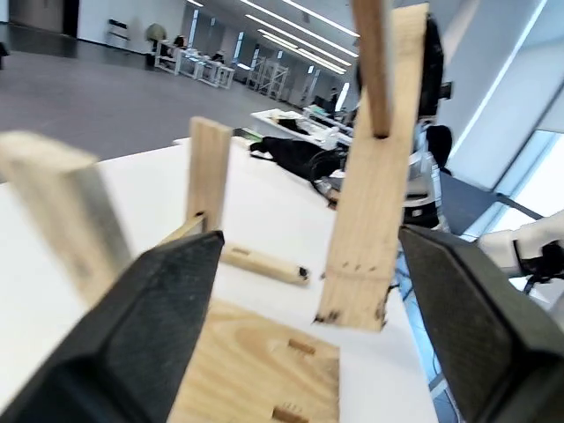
| distance from camera to pixel (162,256) | 7cm. |
| camera proximity pixel (307,364) vs pixel (412,258) | Pixel (412,258). |
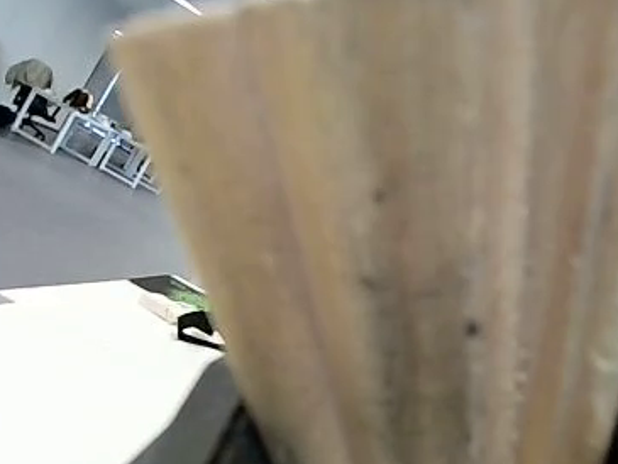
| distance from camera to pixel (554,368) | 6cm. |
| camera proximity pixel (347,268) vs pixel (71,315) | Pixel (347,268). |
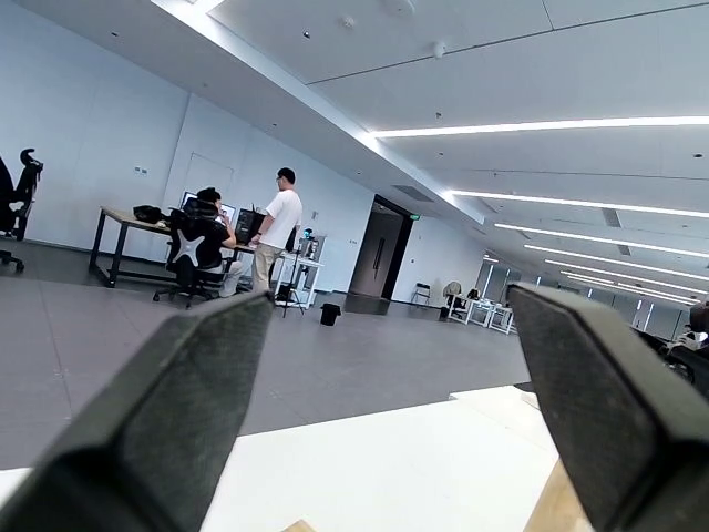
| distance from camera to pixel (376,437) | 55cm. |
| camera proximity pixel (386,511) vs pixel (585,490) | Pixel (585,490). |
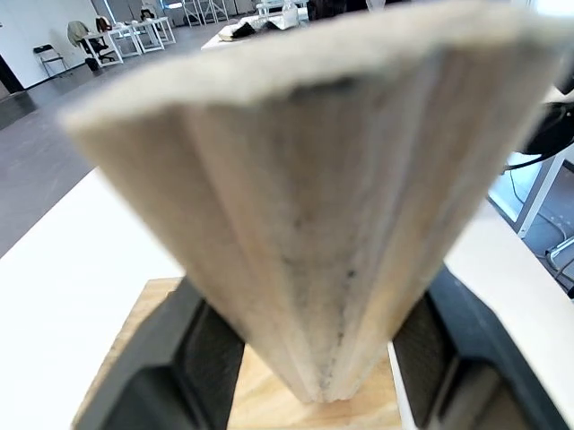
| distance from camera to pixel (365,193) | 4cm. |
| camera proximity pixel (348,378) vs pixel (340,159) | Pixel (340,159). |
